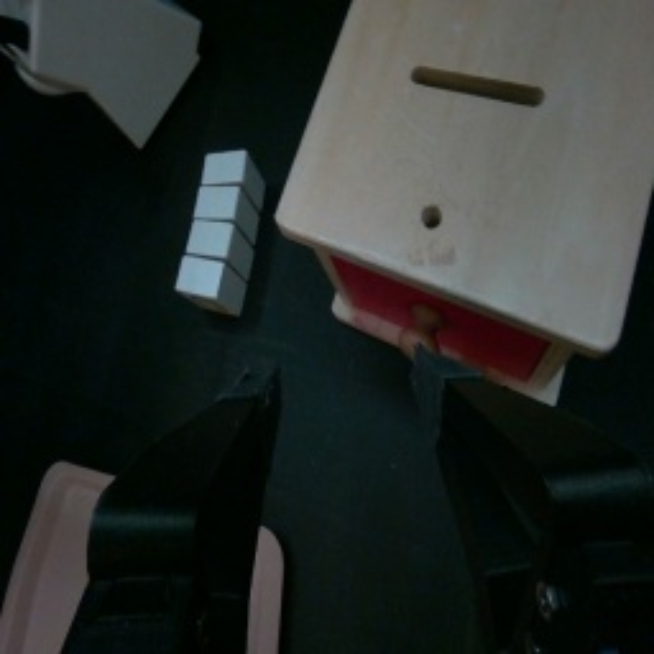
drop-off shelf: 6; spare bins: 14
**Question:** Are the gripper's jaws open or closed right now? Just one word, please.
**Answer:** Open

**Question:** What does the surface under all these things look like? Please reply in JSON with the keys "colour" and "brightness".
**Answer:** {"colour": "black", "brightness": "dark"}

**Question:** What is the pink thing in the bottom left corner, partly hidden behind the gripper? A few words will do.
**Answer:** A pink tray

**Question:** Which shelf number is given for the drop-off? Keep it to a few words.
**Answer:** Shelf 6

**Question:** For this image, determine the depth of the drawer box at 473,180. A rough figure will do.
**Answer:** ~0.16 m

